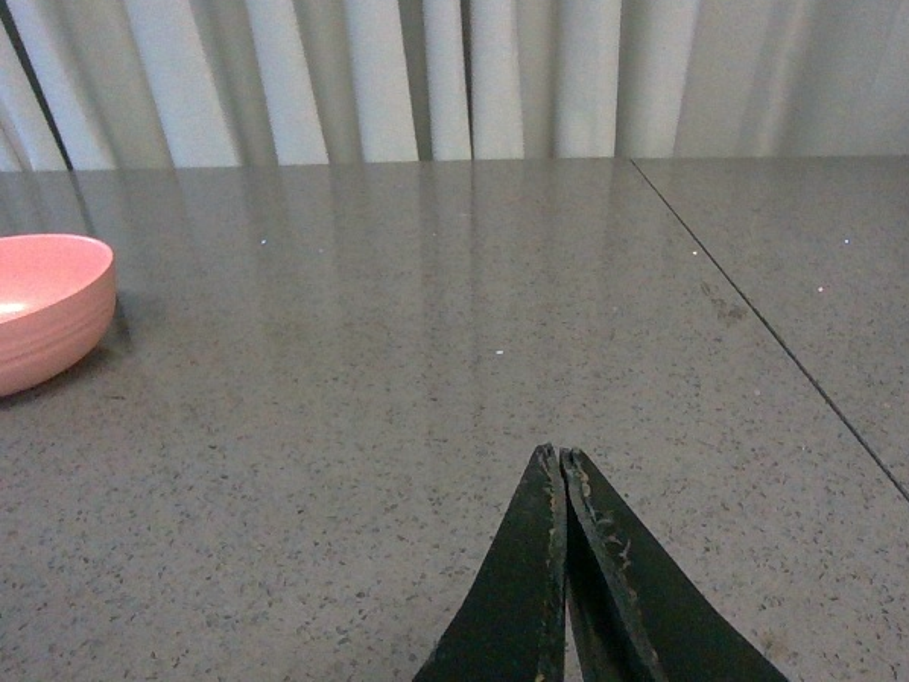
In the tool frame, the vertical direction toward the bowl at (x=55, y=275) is down.
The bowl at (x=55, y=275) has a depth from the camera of 37.8 cm.
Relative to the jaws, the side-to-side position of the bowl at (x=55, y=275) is 28.1 cm left.
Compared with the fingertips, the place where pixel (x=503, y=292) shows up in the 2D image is higher.
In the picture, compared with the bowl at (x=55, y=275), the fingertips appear lower.
